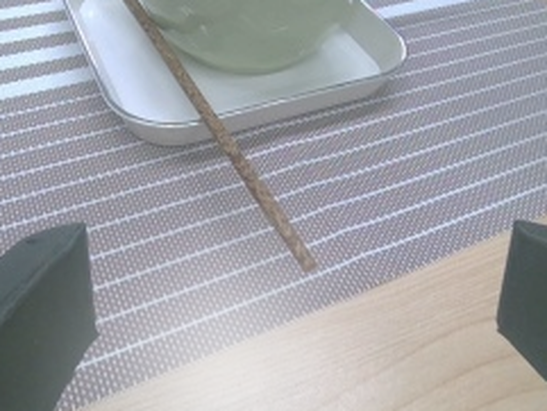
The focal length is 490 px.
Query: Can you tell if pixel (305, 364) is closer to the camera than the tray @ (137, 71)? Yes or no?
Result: yes
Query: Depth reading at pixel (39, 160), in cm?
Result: 20.1
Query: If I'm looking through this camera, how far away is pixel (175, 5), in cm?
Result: 20.6
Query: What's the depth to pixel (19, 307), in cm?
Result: 6.6
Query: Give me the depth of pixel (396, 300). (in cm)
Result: 18.1
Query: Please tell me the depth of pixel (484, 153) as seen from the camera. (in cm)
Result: 23.6
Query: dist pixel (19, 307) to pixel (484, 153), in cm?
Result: 22.0
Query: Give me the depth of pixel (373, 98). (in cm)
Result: 25.2
